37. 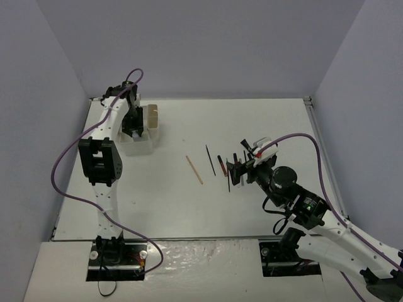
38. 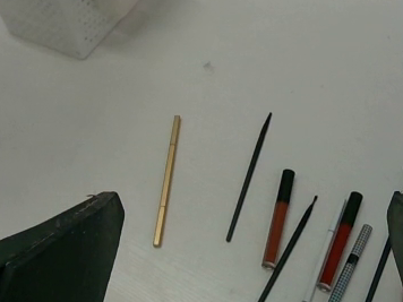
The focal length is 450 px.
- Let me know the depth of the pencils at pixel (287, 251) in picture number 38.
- 0.412 m.
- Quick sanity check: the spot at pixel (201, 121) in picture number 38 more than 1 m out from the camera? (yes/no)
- No.
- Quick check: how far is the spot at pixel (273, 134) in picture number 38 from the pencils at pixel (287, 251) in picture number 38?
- 0.134 m.
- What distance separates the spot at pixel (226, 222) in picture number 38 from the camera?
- 0.436 m.
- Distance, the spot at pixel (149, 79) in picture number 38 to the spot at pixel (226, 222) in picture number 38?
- 0.207 m.
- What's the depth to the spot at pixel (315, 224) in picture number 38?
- 0.428 m.
